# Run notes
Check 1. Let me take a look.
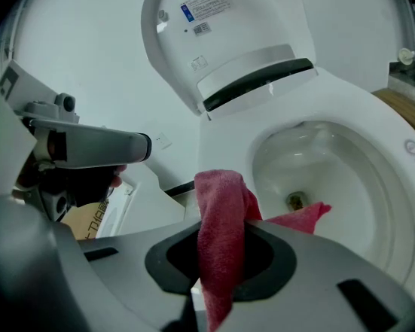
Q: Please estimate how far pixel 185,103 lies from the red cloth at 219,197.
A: 29.8 centimetres
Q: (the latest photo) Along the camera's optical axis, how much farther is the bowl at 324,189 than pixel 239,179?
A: 12.9 centimetres
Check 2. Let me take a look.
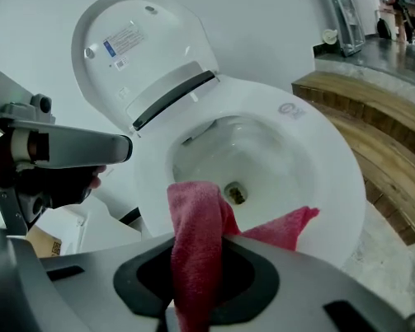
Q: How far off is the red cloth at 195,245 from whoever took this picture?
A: 7.0 centimetres
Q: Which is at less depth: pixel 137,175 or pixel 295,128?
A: pixel 295,128
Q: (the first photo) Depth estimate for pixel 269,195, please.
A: 32.6 centimetres
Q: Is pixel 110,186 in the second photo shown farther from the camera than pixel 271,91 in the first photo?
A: yes
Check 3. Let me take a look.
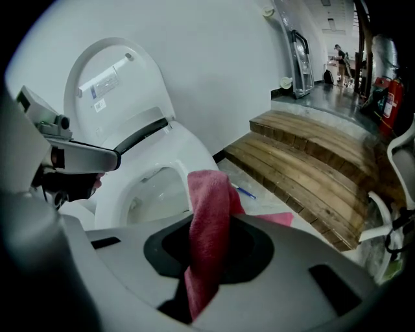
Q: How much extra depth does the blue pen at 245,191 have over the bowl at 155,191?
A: 20.0 centimetres
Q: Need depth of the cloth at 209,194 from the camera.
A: 7.7 centimetres
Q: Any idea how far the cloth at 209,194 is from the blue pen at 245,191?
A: 56.8 centimetres
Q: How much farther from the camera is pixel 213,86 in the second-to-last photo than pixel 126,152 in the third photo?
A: 7.6 centimetres
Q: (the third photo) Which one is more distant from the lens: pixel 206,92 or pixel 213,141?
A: pixel 213,141
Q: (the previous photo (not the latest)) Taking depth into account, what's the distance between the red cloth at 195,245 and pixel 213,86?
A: 40.5 centimetres
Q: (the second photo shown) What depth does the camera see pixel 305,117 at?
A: 15.4 centimetres
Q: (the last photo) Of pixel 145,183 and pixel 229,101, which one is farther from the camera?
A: pixel 229,101
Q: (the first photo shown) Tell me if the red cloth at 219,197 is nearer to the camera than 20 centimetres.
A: yes
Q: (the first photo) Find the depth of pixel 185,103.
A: 29.3 centimetres
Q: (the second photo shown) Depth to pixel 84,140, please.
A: 6.8 centimetres
